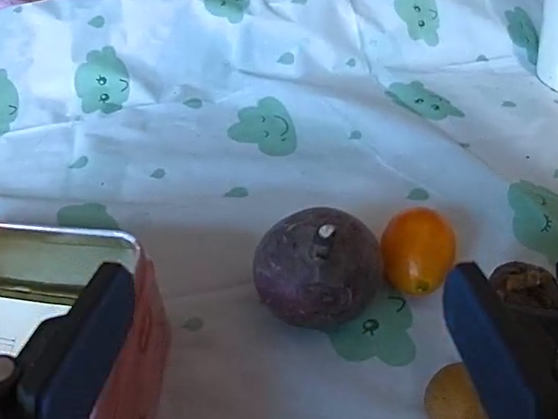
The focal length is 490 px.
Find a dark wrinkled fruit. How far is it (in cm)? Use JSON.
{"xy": [316, 264], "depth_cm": 16.9}
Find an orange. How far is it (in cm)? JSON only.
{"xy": [418, 242], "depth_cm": 19.6}
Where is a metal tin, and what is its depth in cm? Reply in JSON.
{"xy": [37, 264], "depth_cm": 18.3}
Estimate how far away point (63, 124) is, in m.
0.327
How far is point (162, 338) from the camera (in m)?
0.172
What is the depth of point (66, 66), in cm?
35.3
